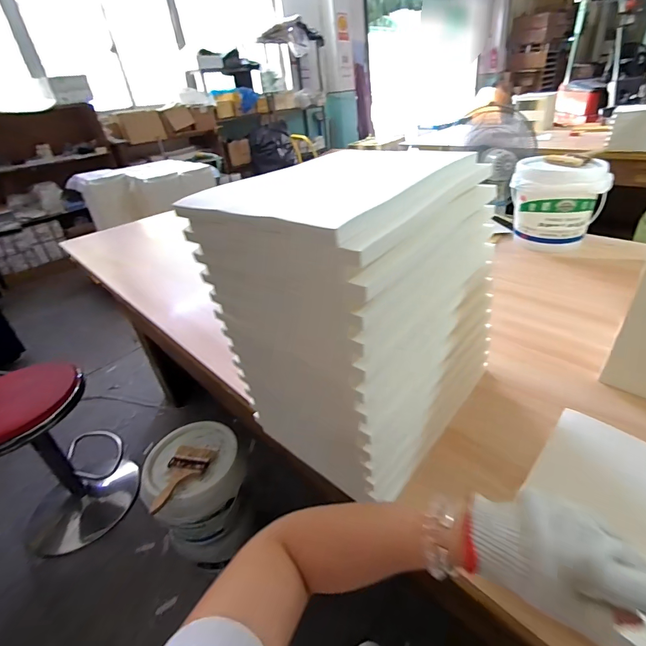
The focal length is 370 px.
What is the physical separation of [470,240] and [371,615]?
1.080 metres

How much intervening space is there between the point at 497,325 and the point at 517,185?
1.846 ft

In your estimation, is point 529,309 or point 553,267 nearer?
point 529,309

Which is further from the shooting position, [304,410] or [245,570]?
[304,410]

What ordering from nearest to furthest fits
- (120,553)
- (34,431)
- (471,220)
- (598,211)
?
(471,220), (598,211), (34,431), (120,553)

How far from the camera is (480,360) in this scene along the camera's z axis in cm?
67.6

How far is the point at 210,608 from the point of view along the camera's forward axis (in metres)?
0.319

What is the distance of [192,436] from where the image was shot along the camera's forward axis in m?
1.144

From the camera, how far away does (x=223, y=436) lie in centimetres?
113.7

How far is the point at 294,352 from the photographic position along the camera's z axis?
2.129ft

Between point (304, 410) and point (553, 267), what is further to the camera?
point (553, 267)

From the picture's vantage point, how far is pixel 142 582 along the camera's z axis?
134.4 cm

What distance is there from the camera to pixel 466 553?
310mm

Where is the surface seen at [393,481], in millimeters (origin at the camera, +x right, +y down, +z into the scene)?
(104, 226, 539)

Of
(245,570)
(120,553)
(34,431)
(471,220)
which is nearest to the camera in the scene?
(245,570)

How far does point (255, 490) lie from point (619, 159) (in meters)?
1.741

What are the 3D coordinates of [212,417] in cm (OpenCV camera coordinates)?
(-53.5, 45.6, 190.6)

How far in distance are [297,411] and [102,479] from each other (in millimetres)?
1215

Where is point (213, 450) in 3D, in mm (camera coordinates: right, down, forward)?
(-305, 358, 1109)

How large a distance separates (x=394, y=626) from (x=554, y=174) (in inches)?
53.69

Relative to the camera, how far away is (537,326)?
0.777 m

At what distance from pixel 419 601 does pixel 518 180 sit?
4.165ft

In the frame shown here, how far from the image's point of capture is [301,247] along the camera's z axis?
57.4 centimetres
